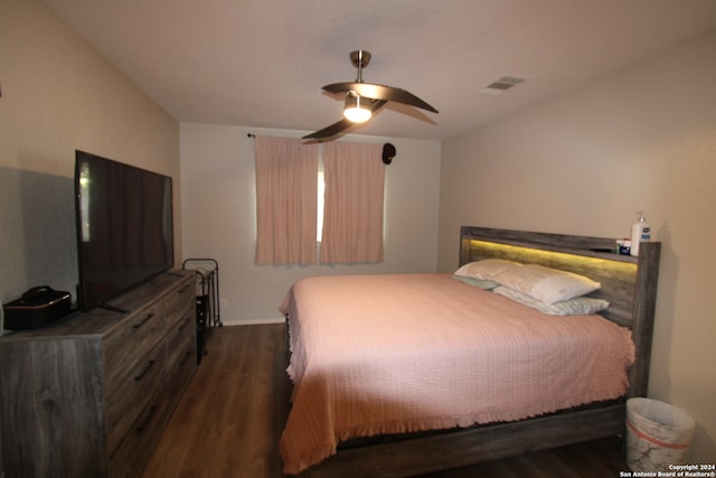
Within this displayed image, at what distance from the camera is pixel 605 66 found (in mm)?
2139

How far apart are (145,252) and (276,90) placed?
1614mm

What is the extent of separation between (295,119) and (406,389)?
2947 millimetres

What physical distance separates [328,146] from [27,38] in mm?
2797

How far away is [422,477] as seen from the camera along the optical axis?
174 centimetres

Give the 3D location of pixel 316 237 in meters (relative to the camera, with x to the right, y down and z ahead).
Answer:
(-0.54, -0.01, 4.06)

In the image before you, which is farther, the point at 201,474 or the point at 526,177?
the point at 526,177

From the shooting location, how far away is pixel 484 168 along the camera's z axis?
11.7 feet

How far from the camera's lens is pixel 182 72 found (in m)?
2.32

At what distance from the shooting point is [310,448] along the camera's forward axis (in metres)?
1.40

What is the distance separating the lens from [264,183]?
3.84 m

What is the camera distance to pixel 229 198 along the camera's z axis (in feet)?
12.7

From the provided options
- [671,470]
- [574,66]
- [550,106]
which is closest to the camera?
[671,470]

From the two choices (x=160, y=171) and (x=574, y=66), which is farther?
(x=160, y=171)

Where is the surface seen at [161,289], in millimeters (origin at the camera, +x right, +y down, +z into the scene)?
(-1321, 339, 2117)

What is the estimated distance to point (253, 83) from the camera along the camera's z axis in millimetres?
2496

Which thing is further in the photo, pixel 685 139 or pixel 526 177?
pixel 526 177

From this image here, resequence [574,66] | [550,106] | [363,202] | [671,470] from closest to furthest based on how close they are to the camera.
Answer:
[671,470], [574,66], [550,106], [363,202]

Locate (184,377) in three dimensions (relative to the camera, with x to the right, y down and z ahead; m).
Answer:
(-1.38, 1.10, 2.49)

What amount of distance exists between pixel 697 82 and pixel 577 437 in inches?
84.9

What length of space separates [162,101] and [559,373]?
3802 millimetres

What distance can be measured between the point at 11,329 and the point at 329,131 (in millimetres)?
2154

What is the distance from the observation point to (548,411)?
5.83ft
